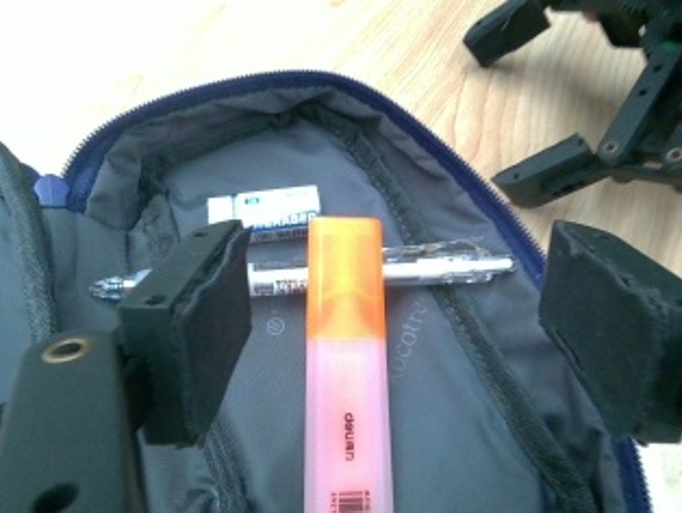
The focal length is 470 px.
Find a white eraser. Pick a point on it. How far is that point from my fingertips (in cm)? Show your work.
Where the fingertips would meet: pixel (409, 269), depth: about 11.2 cm
White eraser: pixel (266, 203), depth: about 18.2 cm
Forward = object depth - fingertip depth = 18.2 - 11.2 = 7.0 cm
Right of the fingertips: about -4.9 cm
Down from the fingertips: about -2.4 cm
Distance = sqrt(forward^2 + right^2 + down^2) = sqrt(7.0^2 + (-4.9)^2 + (-2.4)^2) = 8.9 cm
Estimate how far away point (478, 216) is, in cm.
18.3
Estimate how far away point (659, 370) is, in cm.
7.3
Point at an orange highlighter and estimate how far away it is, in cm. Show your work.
Position in the image: (346, 359)
Edge pixels: (307, 369), (387, 369)
Apparent span = 387 - 307 = 80 px
True span: about 2.4 cm
Depth = focal length * true span / apparent span = 470 * 2.4 / 80 = 14.1 cm
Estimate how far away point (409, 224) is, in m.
0.188
